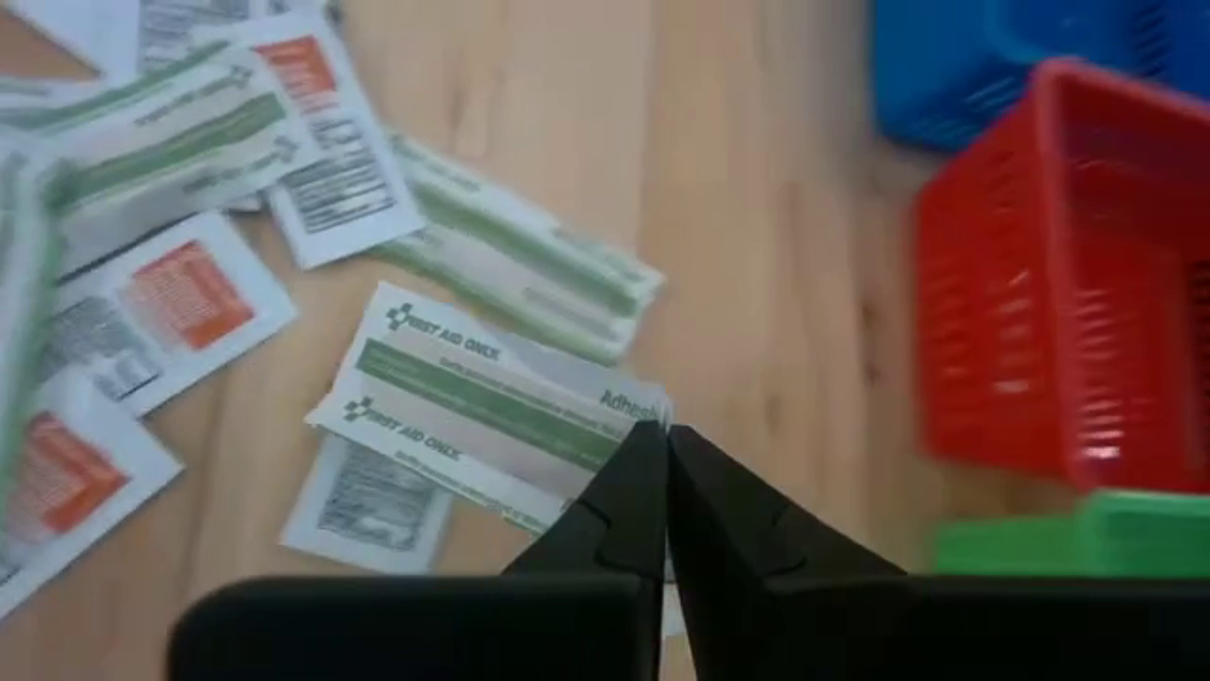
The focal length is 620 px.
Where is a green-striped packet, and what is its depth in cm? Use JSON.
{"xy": [186, 139], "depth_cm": 14.5}
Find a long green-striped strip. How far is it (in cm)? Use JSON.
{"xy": [116, 173], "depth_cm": 13.8}
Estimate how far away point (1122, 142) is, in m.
0.18
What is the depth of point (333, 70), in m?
0.16
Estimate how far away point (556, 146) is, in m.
0.18
